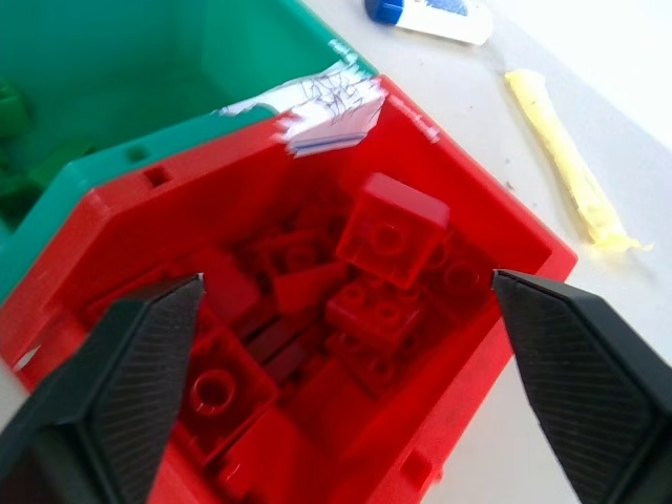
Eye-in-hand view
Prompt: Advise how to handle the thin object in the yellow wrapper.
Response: Grip it gently around the middle.

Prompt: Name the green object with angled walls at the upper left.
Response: A green plastic bin.

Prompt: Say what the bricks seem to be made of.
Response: They seem to be made of hard, shiny plastic.

Prompt: What's the depth of pixel <293, 417> in this frame, in centimeters? Reply in plain English.
Response: Along the camera's viewing axis, pixel <293, 417> is 15.0 cm out.

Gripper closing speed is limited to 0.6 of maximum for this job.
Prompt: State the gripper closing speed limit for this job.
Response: The gripper closing speed is limited to 0.6 of maximum.

Prompt: What is the depth value of the square red brick at pixel <391, 227>, in centimeters? Reply in plain English.
Response: The range from the camera to the square red brick at pixel <391, 227> is 15.9 cm.

Prompt: Please verify whether the lens is less than 20 cm from pixel <77, 218>.
Response: yes

Prompt: More than 6 cm between the camera and pixel <282, 134>?
Response: yes

